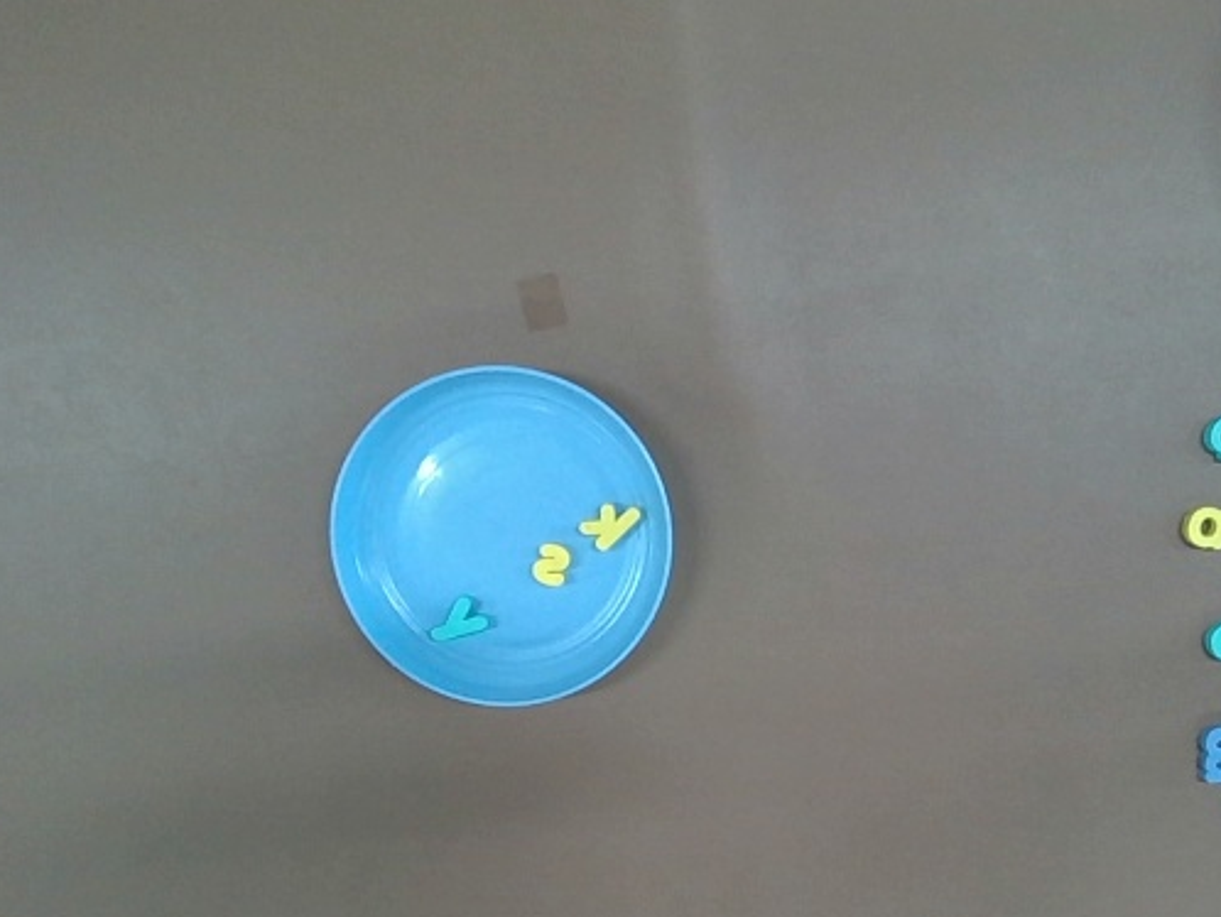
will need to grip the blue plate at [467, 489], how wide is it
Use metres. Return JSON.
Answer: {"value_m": 0.198}
